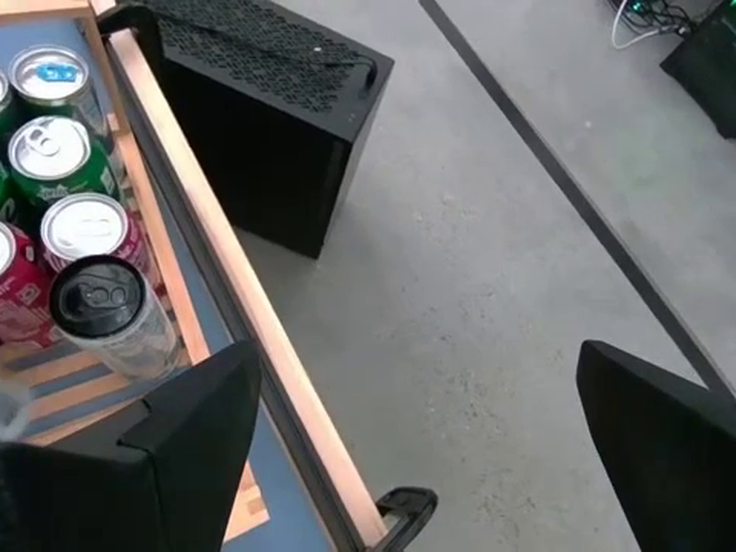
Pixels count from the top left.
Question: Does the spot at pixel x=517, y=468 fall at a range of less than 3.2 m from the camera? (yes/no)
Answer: yes

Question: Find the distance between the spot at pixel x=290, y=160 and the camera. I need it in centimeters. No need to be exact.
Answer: It's 102 cm away.

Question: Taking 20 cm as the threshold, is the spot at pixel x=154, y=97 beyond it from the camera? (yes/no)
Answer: yes

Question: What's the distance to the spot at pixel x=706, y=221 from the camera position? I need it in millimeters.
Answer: It's roughly 1789 mm from the lens.

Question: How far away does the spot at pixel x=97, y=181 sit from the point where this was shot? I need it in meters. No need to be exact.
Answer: The spot at pixel x=97, y=181 sits about 0.38 m away.

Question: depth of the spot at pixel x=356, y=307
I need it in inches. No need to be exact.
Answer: The camera is 55 in from the spot at pixel x=356, y=307.

